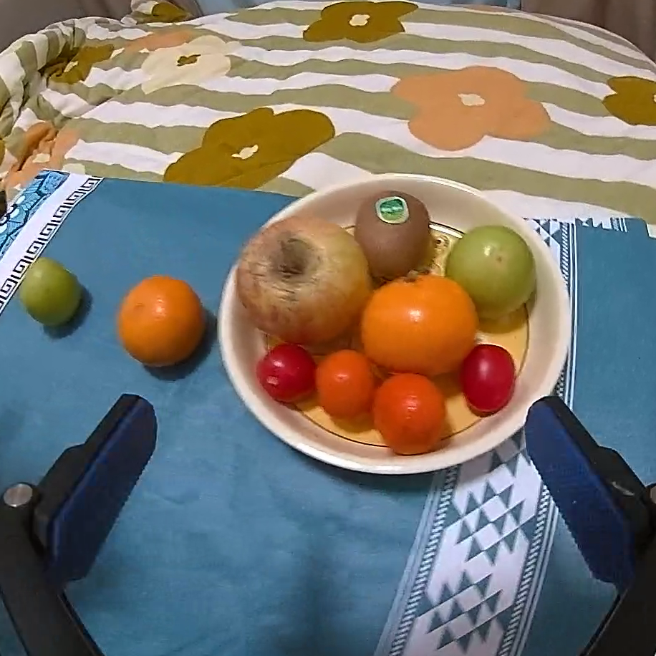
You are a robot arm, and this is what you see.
[request] Which direction, left or right as seen by the camera, moves the kiwi located at (392, 233) horizontally farther from the green fruit located at (51, 291)?
[reply] right
[request] Viewed in portrait after an anticlockwise quarter-turn, does the green fruit located at (51, 291) lie toward the top or bottom?
[reply] bottom
